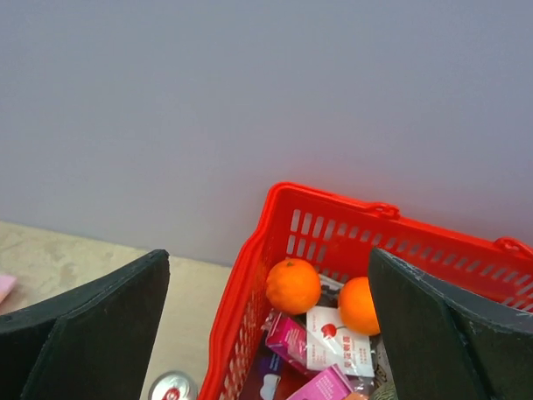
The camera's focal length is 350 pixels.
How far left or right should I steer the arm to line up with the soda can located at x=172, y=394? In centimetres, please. left: 10.3
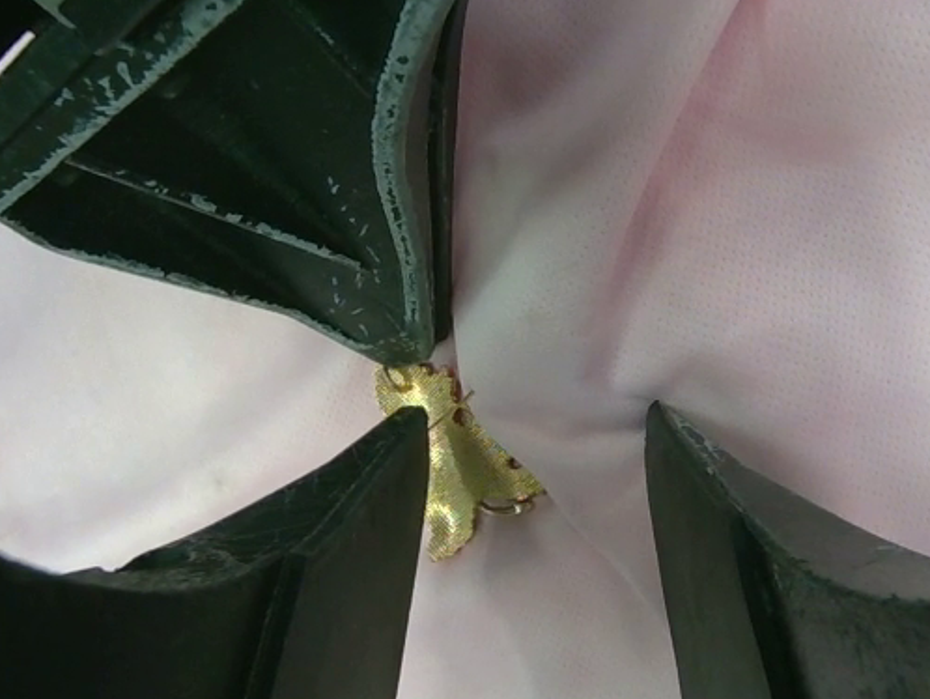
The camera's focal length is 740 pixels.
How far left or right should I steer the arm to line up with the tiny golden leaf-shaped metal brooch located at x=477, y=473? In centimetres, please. left: 1.3
